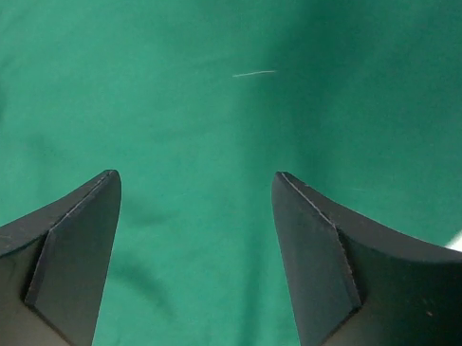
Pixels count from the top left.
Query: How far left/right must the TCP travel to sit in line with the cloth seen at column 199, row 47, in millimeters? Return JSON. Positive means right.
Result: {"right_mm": 5}
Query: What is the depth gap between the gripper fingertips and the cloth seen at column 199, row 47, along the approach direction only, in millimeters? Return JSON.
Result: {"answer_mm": 107}
